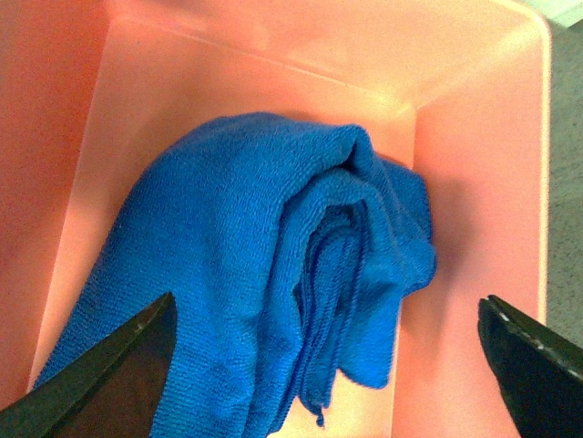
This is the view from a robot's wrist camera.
quick q: the towel seen at (273, 273) farther from cam than the bin seen at (474, 219)?

nope

Which of these two is further from the camera: pixel (376, 391), pixel (247, 376)?

pixel (376, 391)

How much further from the lens than pixel (510, 275) is pixel (431, 391)? In cm, please. Digits only.

3.8

Let me know the depth of pixel (465, 157). In cm, please. Digits only.

21.7

Tell me which of pixel (384, 164) and pixel (251, 173) is more distant from the lens.

pixel (384, 164)

Find the real distance, not the image one, between the towel seen at (273, 273) and the bin seen at (474, 219). In cm, please. Digits only.

12.0

